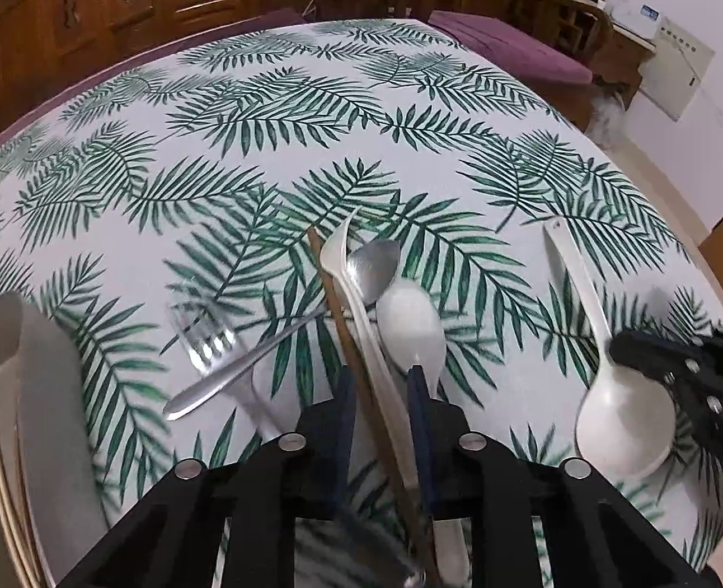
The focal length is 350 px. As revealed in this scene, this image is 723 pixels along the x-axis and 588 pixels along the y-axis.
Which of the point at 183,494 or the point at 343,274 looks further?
the point at 343,274

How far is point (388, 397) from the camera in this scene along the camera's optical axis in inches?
5.84

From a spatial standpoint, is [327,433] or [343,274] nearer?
[327,433]

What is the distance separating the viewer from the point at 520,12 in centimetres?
90.0

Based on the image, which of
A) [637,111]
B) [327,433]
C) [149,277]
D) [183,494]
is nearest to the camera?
[183,494]

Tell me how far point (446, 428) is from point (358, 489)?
6.9 centimetres

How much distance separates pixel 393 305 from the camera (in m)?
0.17

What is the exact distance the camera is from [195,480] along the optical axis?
0.07m

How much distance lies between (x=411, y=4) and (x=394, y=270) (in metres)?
0.72

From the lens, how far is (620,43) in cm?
76.8

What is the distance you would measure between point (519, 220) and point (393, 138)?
0.12 meters

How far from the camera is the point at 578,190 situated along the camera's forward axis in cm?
24.4

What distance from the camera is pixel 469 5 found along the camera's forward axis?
0.94 metres

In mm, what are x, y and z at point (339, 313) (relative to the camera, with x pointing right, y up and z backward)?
(-11, -10, -174)

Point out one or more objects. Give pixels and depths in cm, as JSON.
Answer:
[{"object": "brown chopstick", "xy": [350, 346], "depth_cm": 16.4}, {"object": "white soup spoon", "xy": [618, 425], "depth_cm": 14.0}]

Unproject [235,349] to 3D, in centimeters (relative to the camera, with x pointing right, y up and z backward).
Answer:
(-6.3, -2.8, -16.2)

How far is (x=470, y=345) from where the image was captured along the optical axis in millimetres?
169

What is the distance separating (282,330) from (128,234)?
139mm
